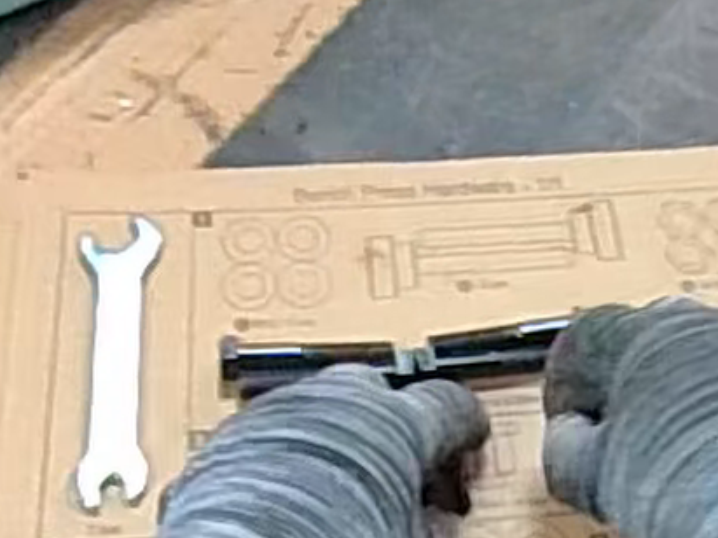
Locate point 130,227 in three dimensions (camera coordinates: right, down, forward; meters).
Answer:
(-0.085, -0.015, 0.500)

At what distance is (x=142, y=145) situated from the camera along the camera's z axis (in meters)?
0.548

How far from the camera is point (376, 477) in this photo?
0.356m

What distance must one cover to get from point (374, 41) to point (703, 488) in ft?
1.029

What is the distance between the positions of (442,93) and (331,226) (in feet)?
0.320

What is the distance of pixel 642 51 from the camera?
58.2 centimetres

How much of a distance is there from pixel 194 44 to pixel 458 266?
0.562ft

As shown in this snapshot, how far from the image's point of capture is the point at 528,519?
43.3cm

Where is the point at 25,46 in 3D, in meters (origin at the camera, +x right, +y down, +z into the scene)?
(-0.145, -0.097, 0.585)

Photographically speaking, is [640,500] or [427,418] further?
[427,418]

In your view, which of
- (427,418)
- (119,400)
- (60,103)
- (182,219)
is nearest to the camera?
(427,418)

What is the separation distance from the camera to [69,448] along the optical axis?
1.468 feet

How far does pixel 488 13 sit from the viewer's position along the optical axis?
594 mm

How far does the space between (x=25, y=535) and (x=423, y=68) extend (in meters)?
0.263

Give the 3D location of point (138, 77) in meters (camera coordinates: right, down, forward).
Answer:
(-0.094, -0.082, 0.571)

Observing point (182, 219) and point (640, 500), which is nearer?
point (640, 500)

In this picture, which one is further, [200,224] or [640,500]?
[200,224]

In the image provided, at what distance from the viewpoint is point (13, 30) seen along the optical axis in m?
0.593

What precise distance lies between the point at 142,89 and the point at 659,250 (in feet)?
0.754

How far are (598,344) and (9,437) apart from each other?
0.203 meters

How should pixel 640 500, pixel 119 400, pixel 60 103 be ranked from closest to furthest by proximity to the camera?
1. pixel 640 500
2. pixel 119 400
3. pixel 60 103

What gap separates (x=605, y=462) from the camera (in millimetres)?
355

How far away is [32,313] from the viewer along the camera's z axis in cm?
47.6
